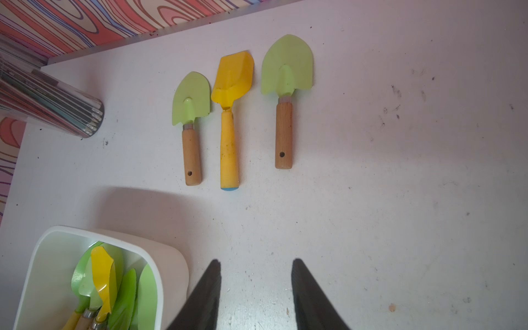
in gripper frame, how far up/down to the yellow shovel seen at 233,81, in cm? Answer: The gripper should go 6.9 cm up.
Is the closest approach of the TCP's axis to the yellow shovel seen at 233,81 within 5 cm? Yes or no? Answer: no
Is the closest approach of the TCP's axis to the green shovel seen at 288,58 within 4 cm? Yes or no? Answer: no
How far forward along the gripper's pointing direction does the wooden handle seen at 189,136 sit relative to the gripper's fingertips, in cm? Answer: 20.4 cm or so.
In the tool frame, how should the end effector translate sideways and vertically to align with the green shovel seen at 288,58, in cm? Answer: Move 4.5 cm right and 9.6 cm up.
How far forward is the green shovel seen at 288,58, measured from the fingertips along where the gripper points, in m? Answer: It's 0.232 m.
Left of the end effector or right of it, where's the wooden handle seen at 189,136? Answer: Should be left.
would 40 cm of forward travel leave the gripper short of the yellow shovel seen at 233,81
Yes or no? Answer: no
